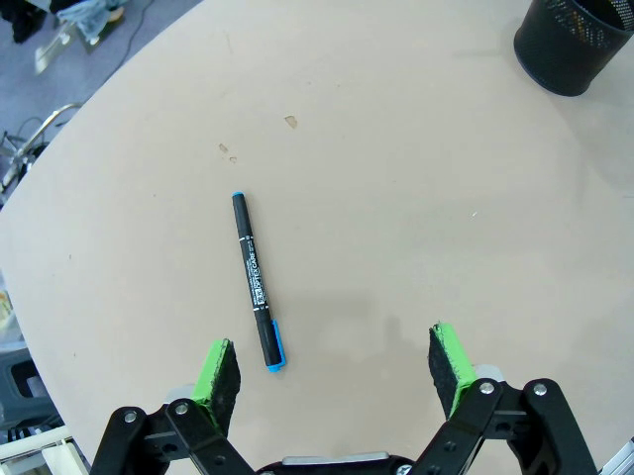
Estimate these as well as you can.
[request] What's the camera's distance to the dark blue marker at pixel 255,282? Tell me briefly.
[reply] Looking through the camera, the dark blue marker at pixel 255,282 is about 248mm away.
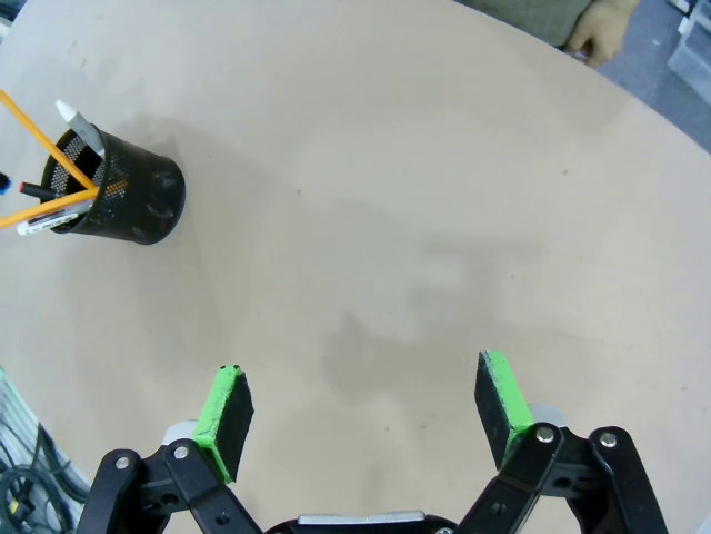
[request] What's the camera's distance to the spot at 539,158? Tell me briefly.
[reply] Looking through the camera, the spot at 539,158 is about 263mm away.
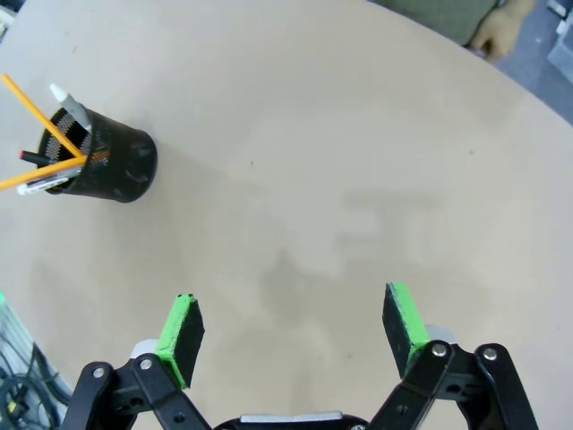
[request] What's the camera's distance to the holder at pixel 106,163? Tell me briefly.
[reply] Looking through the camera, the holder at pixel 106,163 is about 248mm away.
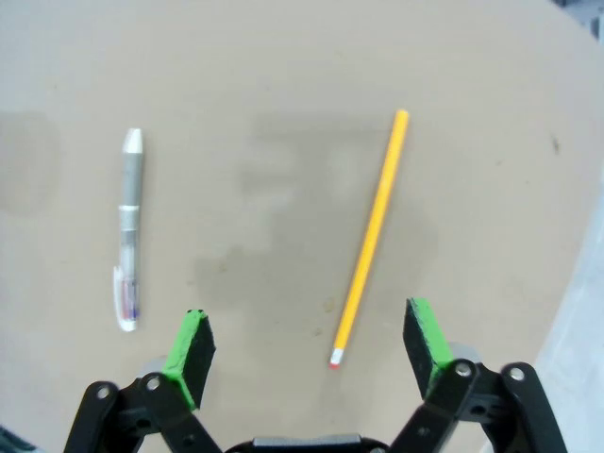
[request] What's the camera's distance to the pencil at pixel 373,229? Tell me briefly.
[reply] Looking through the camera, the pencil at pixel 373,229 is about 226mm away.
